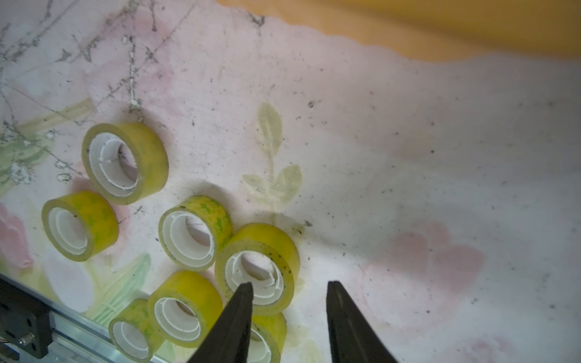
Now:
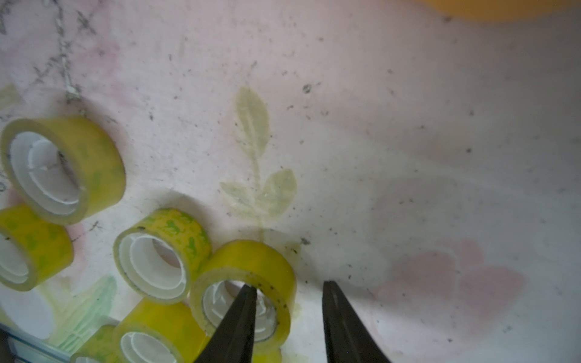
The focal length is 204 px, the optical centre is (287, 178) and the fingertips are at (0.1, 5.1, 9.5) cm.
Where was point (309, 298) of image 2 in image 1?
[311, 273]
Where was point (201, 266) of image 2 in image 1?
[225, 242]
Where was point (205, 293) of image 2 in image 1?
[227, 263]
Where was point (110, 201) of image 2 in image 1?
[156, 188]
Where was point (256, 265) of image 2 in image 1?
[268, 239]
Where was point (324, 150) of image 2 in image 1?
[323, 150]
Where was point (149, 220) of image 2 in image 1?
[186, 202]
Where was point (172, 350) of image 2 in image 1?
[197, 314]
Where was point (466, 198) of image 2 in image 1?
[432, 188]
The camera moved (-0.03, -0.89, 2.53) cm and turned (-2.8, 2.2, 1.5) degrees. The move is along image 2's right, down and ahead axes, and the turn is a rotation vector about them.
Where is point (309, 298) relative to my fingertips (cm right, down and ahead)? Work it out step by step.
Match in image 1: (311, 273)
Lens distortion: small
With the camera's turn undone = (311, 273) rotated by (2.8, -2.2, -1.5) degrees = (305, 260)
Shift in y = 260 - 298 = -38 px
Pixels from centre = 260 - 178 = 82 px
Depth = (focal length * move down - pixels from centre * move ahead) / shift = (204 * (-0.89) - 82 * 2.53) / (-38) = (-181.56 - 207.46) / (-38) = -389.02 / (-38) = 10.2 cm
Right of the camera ≈ 1.1 cm
Down from the camera ≈ 5.6 cm
From the fingertips = (right, down, depth) - fingertips = (1.1, 5.6, 10.2) - (0.1, 5.1, 9.5) = (1.0, 0.5, 0.7) cm
Is that point where the fingertips would close? yes
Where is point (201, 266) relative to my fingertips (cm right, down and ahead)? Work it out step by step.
Match in image 1: (225, 242)
Lens distortion: small
With the camera's turn undone = (225, 242) rotated by (2.8, -2.2, -1.5) degrees = (219, 234)
Shift in y = 234 - 266 = -32 px
Pixels from centre = 234 - 178 = 56 px
Depth = (focal length * move down - pixels from centre * move ahead) / shift = (204 * (-0.89) - 56 * 2.53) / (-32) = (-181.56 - 141.68) / (-32) = -323.24 / (-32) = 10.1 cm
Right of the camera ≈ -4.2 cm
Down from the camera ≈ 4.1 cm
From the fingertips = (right, down, depth) - fingertips = (-4.2, 4.1, 10.1) - (0.1, 5.1, 9.5) = (-4.3, -1.0, 0.6) cm
Is that point where the fingertips would close? maybe
